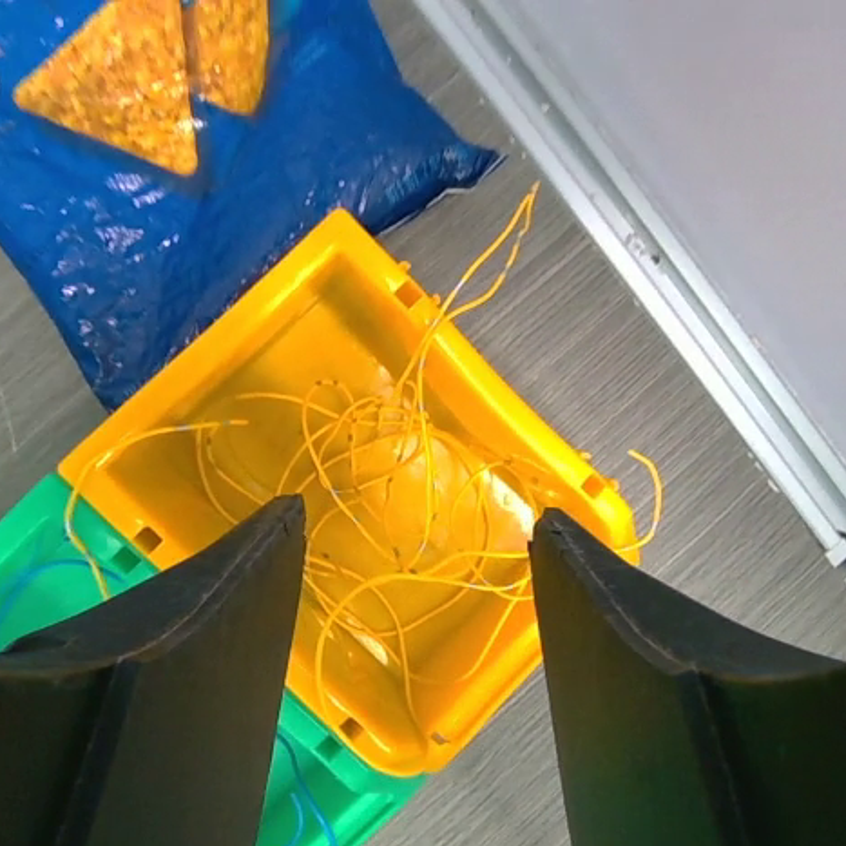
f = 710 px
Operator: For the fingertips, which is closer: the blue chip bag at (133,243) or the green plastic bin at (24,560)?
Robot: The green plastic bin.
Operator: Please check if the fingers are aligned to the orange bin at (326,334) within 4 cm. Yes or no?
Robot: No.
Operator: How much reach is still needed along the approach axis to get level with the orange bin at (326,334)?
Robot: 14 cm.
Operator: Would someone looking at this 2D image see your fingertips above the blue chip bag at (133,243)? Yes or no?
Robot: No.
